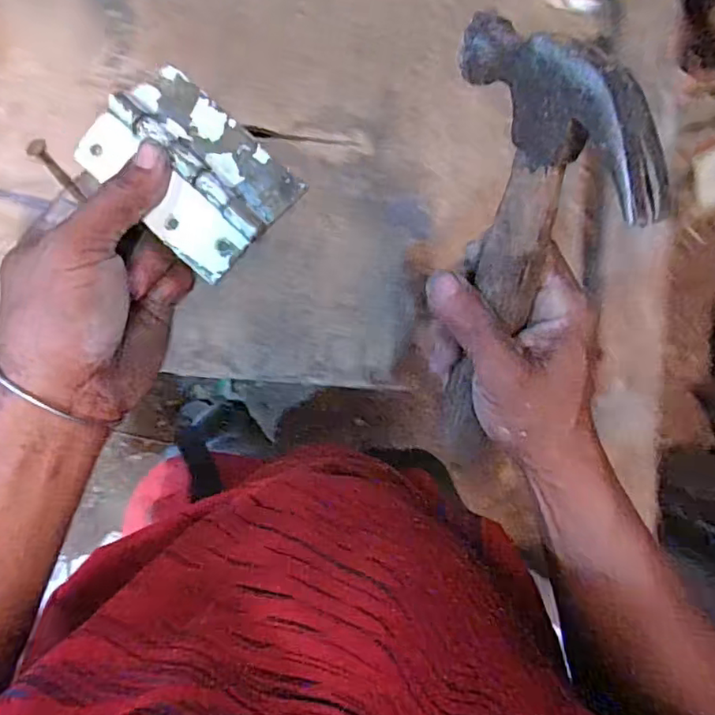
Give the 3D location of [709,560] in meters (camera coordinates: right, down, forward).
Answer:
(0.653, 0.377, 1.066)

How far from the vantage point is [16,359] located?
0.838ft

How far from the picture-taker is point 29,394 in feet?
0.834

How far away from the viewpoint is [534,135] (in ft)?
0.854

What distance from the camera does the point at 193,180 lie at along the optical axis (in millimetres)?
278

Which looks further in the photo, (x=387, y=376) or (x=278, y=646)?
(x=387, y=376)

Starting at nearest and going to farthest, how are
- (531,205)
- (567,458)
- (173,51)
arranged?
(531,205) < (567,458) < (173,51)

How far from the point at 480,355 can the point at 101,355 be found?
0.184m

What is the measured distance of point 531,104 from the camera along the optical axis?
255mm

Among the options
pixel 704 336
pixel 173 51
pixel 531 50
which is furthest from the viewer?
pixel 704 336

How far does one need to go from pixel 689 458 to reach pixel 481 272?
45.48 inches

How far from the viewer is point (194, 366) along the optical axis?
0.617 m

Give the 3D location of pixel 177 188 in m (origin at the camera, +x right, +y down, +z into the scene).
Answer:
(-0.089, -0.084, 0.283)

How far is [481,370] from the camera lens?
0.300 m

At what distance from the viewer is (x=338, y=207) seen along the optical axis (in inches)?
25.78

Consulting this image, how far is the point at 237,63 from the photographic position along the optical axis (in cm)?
64.0

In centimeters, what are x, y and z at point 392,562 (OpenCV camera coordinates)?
(1.9, 11.0, 30.9)

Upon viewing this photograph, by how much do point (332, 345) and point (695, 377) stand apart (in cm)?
95.0

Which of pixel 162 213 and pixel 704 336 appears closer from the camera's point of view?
pixel 162 213

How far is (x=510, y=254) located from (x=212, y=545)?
0.235 meters

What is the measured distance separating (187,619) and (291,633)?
55 millimetres

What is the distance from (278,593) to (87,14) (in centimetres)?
64.2

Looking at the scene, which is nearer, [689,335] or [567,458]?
[567,458]
